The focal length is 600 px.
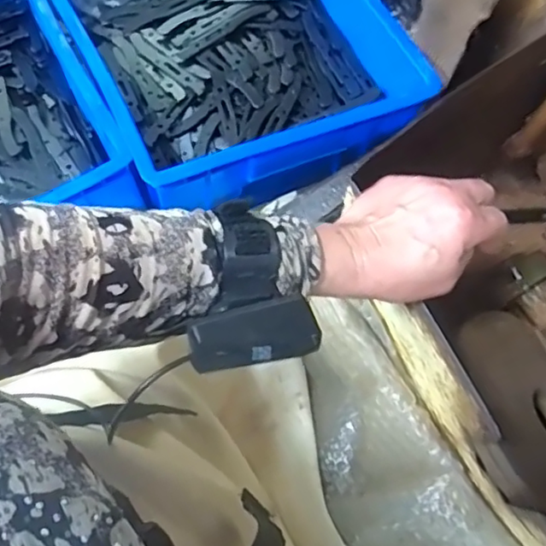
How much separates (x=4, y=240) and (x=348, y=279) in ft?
0.679

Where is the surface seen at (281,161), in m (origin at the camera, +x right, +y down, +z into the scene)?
(0.007, -0.108, 0.582)

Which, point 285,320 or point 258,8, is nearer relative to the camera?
point 285,320

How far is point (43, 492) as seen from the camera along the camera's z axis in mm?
195

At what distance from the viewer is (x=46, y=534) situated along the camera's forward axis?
0.188 m

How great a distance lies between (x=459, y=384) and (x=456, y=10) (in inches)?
13.18

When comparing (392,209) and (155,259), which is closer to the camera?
(155,259)

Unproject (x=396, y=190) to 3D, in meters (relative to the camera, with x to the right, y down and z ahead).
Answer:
(0.082, -0.056, 0.413)

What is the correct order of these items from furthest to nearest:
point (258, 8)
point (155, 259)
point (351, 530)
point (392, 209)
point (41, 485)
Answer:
1. point (258, 8)
2. point (351, 530)
3. point (392, 209)
4. point (155, 259)
5. point (41, 485)

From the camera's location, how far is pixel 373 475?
0.541 metres

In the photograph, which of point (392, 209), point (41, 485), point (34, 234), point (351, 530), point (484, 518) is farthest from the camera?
point (351, 530)

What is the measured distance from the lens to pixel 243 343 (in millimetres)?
328

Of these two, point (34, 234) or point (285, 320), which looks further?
point (285, 320)

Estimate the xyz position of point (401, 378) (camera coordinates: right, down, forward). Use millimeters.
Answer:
(108, 90, 528)

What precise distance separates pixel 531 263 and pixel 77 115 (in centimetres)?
50.8

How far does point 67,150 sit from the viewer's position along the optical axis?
690mm

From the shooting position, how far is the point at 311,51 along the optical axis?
697 millimetres

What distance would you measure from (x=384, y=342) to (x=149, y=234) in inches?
11.06

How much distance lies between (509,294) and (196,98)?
1.256 feet

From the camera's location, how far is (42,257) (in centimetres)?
27.7

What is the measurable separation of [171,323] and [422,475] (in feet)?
0.935

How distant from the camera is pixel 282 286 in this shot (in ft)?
1.171

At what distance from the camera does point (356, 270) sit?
0.384 m
